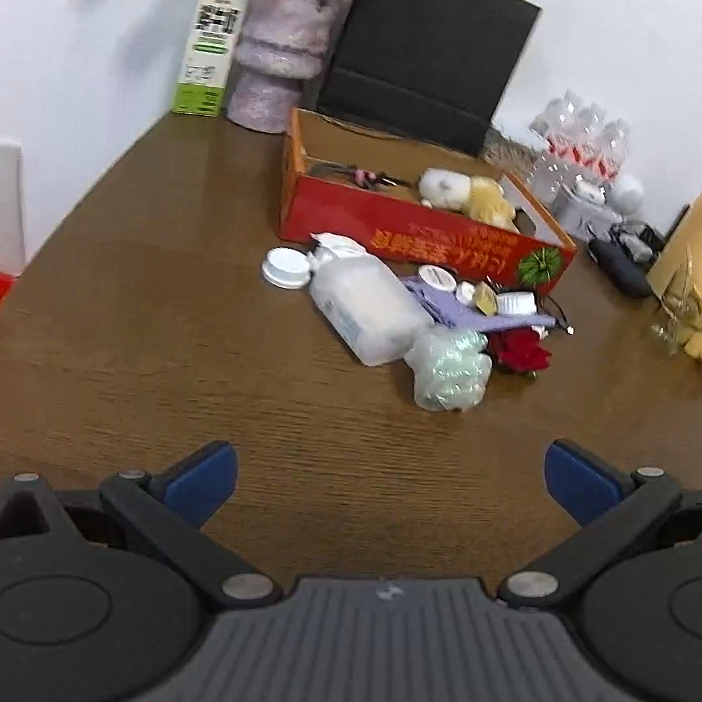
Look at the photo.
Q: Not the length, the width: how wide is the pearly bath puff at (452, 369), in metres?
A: 0.059
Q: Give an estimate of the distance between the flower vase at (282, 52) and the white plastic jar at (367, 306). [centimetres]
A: 43.9
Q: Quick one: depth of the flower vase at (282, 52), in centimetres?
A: 57.6
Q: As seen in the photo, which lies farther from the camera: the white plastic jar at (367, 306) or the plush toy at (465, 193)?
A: plush toy
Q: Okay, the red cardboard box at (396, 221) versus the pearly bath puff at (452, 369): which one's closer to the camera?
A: pearly bath puff
